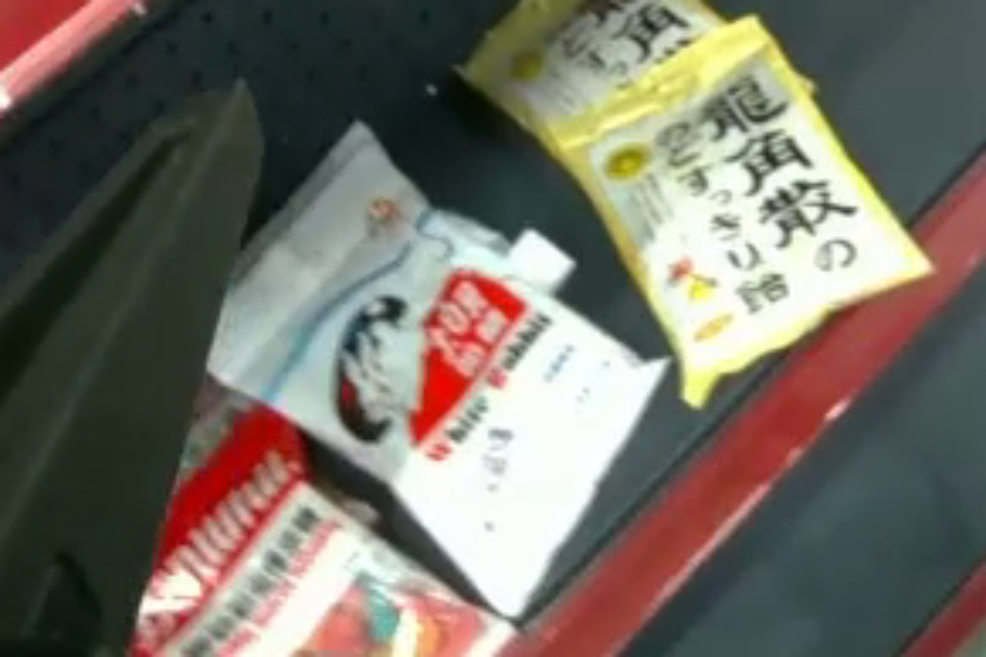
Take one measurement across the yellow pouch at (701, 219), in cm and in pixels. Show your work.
Physical size ≈ 12.1 cm
Endpoints: (629, 262), (834, 143)
Size in the image = √((834 − 629)² + (262 − 143)²) = 237 px
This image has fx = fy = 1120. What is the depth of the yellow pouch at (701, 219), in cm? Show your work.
Distance from the camera = focal length × physical size / size in the image = 1120 × 12.1 / 237 = 57.2 cm
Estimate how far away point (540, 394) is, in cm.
54.1
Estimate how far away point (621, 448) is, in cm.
53.5
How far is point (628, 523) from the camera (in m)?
0.524
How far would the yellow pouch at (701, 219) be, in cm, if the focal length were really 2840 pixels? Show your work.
Distance from the camera = focal length × physical size / size in the image = 2840 × 12.1 / 237 = 145.0 cm
